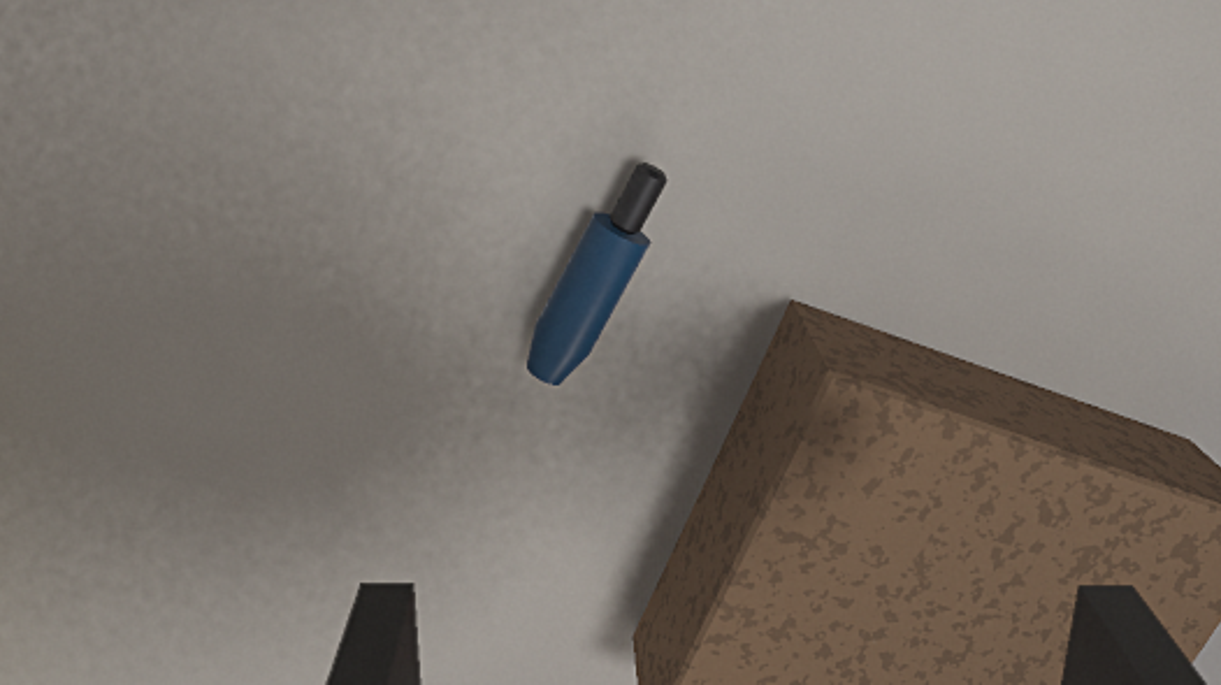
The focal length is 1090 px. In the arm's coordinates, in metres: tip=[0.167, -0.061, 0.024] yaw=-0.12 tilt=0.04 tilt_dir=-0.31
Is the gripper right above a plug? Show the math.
Plug: pixel (595, 279)
Spot straight below the gripper: (670, 328)
Gap right in the image: about -0.013 m
Gap up in the image: about 0.014 m
Image right, in the arm's axes = (cos(yaw), sin(yaw)) = (cos(-0.12), sin(-0.12)) = (0.993, -0.120)
Image up, in the arm's axes = (-sin(yaw), cos(yaw)) = (0.120, 0.993)
Move = gap right * image right + gap up * image up = -0.013 * (0.993, -0.120) + 0.014 * (0.120, 0.993) = (-0.011, 0.015) m
New position = tip + move = (0.167, -0.061) + (-0.011, 0.015) = (0.156, -0.046) m
Distance to move = sqrt((-0.011)^2 + 0.015^2) = 0.019 m
Lined up (within 0.02 m)? 0.019 < 0.02, so yes
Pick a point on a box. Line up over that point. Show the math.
Box: pixel (931, 525)
Spot straight below the gripper: (670, 328)
Gap right in the image: about 0.038 m
Gap up in the image: about -0.021 m
Image right, in the arm's axes = (cos(yaw), sin(yaw)) = (cos(-0.12), sin(-0.12)) = (0.993, -0.120)
Image up, in the arm's axes = (-sin(yaw), cos(yaw)) = (0.120, 0.993)
Move = gap right * image right + gap up * image up = 0.038 * (0.993, -0.120) + (-0.021) * (0.120, 0.993) = (0.035, -0.025) m
New position = tip + move = (0.167, -0.061) + (0.035, -0.025) = (0.202, -0.086) m
Distance to move = sqrt(0.035^2 + (-0.025)^2) = 0.043 m
Already lined up (within 0.02 m)? 0.043 >= 0.02, so no
